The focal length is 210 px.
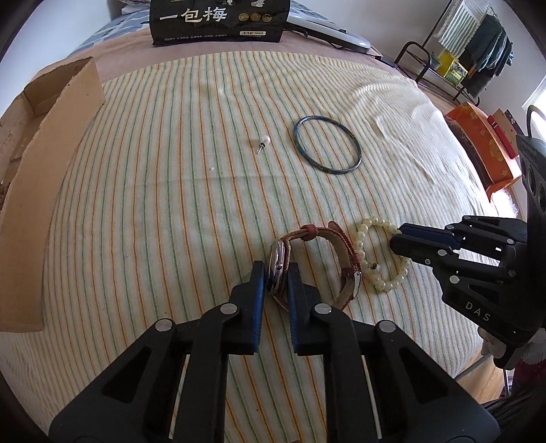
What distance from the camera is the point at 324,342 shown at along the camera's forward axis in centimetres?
6.5

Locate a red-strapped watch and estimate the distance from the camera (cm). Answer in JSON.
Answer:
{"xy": [345, 248], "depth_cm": 11.9}

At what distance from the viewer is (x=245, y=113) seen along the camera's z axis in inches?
6.99

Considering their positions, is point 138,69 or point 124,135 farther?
point 138,69

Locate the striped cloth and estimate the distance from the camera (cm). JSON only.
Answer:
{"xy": [170, 204], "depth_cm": 12.9}

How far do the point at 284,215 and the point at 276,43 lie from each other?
33.4 centimetres

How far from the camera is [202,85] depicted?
7.34 inches

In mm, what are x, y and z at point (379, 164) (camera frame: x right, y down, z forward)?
(106, -52, 190)

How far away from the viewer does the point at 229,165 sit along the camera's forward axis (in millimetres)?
151

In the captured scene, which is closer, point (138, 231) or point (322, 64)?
point (138, 231)

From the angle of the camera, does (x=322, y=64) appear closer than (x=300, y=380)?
No

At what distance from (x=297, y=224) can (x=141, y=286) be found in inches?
4.35

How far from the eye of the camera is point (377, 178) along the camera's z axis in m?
0.180

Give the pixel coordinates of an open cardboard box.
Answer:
(41, 170)

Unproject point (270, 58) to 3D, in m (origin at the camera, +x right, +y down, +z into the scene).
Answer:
(-0.005, -0.223, 0.239)

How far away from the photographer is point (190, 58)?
20.6 cm

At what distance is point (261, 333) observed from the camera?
111 millimetres

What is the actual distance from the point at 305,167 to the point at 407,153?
0.149m

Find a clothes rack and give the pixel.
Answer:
[478, 51]

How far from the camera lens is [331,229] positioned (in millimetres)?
123
